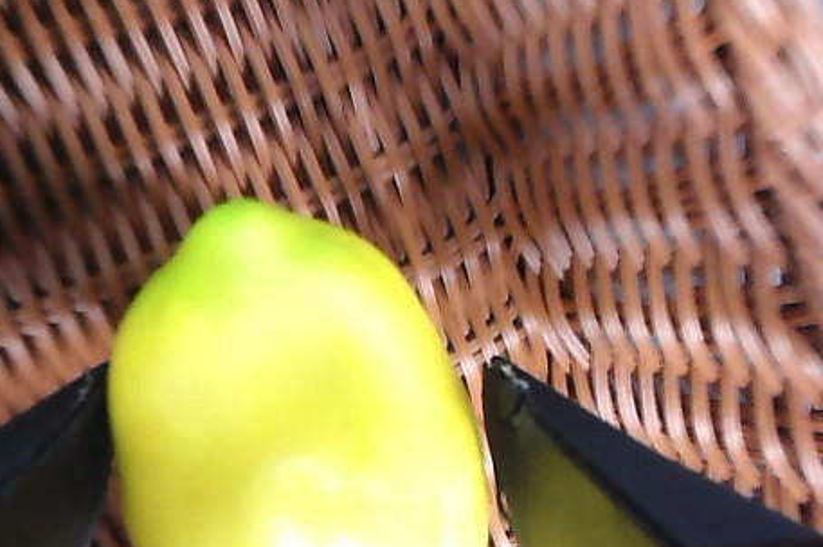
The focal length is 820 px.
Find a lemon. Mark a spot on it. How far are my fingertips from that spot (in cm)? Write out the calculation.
Where the fingertips would meet: at (302, 387), depth ~ 13.3 cm
Lemon: at (290, 439), depth ~ 10.7 cm
Forward = object depth - fingertip depth = 10.7 - 13.3 = -2.6 cm
Right of the fingertips ~ -0.2 cm
Down from the fingertips ~ 0.2 cm
Distance = sqrt(forward**2 + right**2 + down**2) = sqrt((-2.6)**2 + (-0.2)**2 + 0.2**2) = 2.6 cm
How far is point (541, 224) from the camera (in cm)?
16.2
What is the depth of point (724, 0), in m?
0.117
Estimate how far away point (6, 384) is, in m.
0.157
